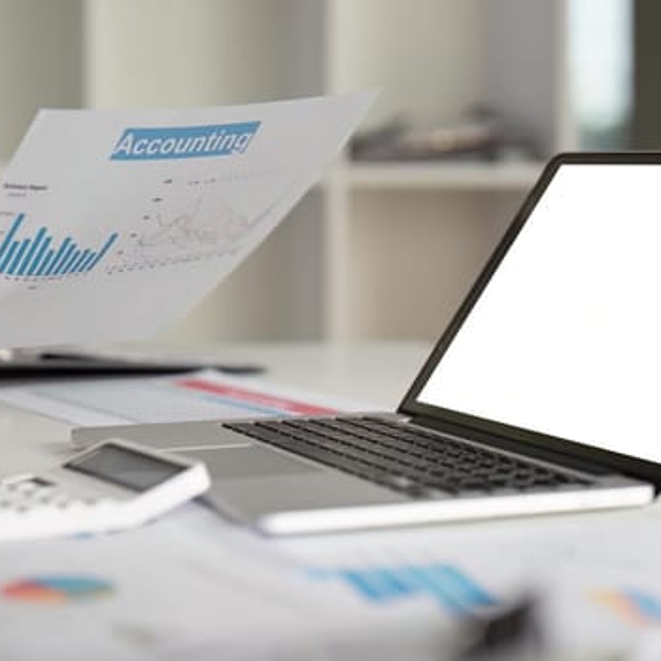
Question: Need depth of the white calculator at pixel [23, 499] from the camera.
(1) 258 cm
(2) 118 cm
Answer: (2)

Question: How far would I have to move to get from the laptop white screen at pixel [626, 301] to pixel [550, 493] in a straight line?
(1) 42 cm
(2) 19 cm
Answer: (2)

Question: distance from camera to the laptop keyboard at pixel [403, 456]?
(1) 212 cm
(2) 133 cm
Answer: (2)

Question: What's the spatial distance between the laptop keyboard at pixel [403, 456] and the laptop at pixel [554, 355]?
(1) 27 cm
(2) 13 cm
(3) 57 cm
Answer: (2)

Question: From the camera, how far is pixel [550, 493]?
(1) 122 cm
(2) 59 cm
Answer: (1)

